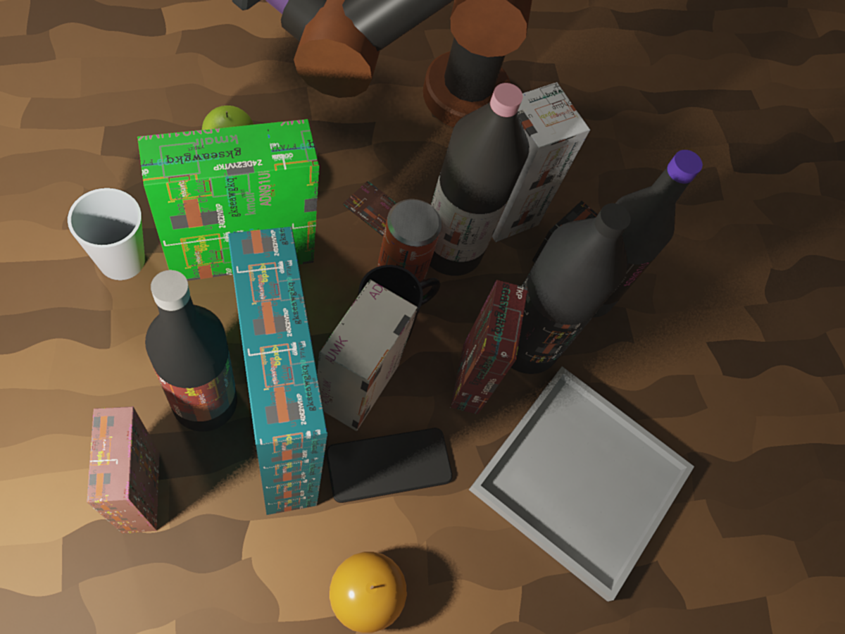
(1) What is the distance between the camera and the tray at [583, 482]?
Solution: 95.6 centimetres.
(2) What is the distance between the camera and the phone at [388, 465]?
Solution: 92.4 centimetres.
(3) What is the distance between the camera and the box at [123, 470]?
Solution: 72.2 centimetres.
(4) What is the distance between the camera and the spot at pixel [629, 552]?
Solution: 92.9 centimetres.
